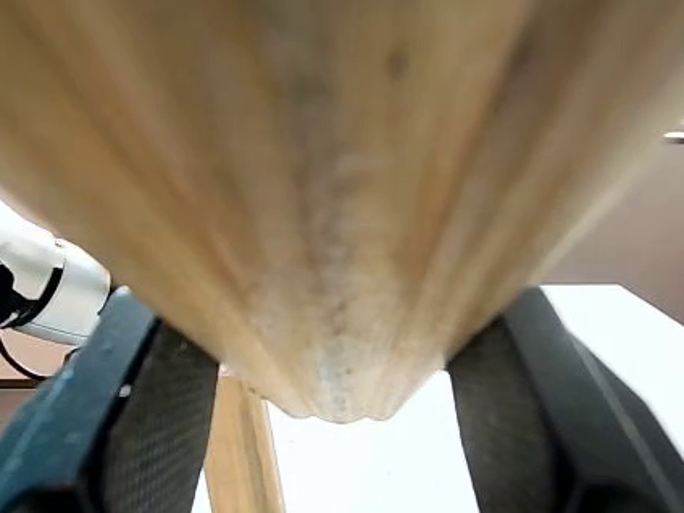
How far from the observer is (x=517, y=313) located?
2.66 inches

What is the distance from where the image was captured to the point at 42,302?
13.16 inches

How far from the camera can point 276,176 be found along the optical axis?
0.04 meters

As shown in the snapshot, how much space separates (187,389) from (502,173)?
0.06 m

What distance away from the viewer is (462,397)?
0.08m

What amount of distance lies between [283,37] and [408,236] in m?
0.02

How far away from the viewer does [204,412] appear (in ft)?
0.28

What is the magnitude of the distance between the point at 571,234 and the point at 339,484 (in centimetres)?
47.0

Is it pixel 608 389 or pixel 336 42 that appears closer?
pixel 336 42

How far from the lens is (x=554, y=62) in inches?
1.45

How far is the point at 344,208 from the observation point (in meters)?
0.05

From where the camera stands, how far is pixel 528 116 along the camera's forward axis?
40mm

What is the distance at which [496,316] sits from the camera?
0.07m

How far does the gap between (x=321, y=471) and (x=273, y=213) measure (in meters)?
0.49

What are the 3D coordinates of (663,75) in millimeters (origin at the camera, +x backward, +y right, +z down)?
(-39, 26, -15)

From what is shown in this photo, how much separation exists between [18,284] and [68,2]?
346mm

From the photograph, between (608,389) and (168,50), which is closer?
(168,50)

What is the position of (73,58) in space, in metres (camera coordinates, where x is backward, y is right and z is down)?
(-0.037, -0.021, -0.015)

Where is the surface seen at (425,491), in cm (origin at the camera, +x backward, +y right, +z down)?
(-46.7, 7.8, 21.8)

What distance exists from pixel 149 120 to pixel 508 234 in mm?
37
